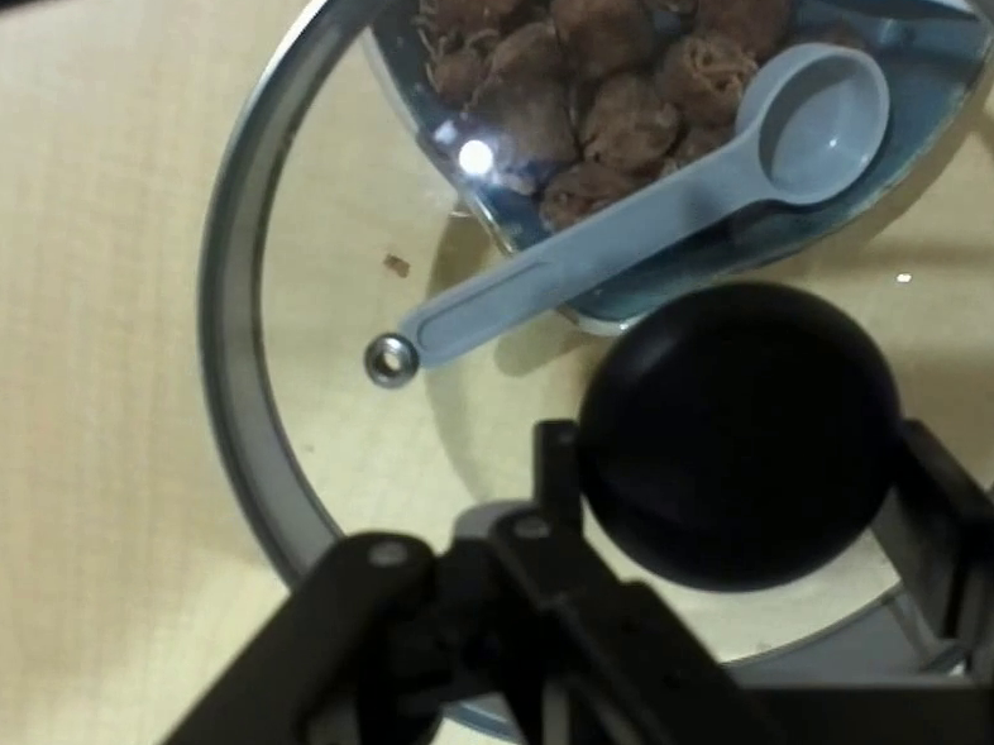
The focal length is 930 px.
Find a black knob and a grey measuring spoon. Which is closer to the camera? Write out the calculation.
Black knob: pixel (740, 435), depth ≈ 14.8 cm
Grey measuring spoon: pixel (622, 232), depth ≈ 26.2 cm
Comparison: 14.8 < 26.2
Closer to the camera: black knob
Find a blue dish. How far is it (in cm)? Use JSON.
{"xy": [692, 264], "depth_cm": 27.9}
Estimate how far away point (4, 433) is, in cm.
29.5
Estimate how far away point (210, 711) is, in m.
0.090
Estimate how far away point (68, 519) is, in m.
0.307
